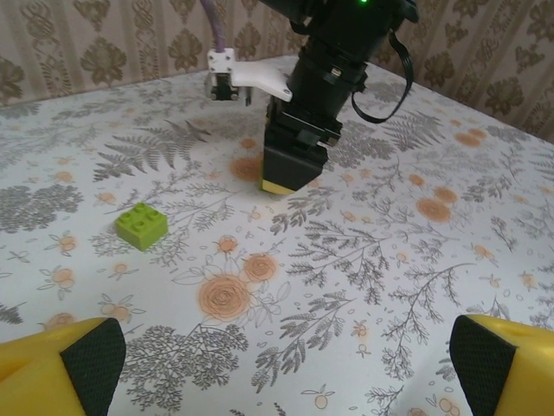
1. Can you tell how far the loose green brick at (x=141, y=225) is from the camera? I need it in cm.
It's roughly 28.5 centimeters from the lens.
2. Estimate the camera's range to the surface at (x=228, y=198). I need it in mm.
356 millimeters.
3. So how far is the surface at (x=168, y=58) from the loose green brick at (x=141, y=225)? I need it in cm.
About 41.1 centimeters.
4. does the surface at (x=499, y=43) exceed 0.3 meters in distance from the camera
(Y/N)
Y.
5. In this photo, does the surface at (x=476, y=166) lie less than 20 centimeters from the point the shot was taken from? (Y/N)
N.
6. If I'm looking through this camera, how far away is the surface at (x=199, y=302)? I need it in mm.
Approximately 263 millimeters.
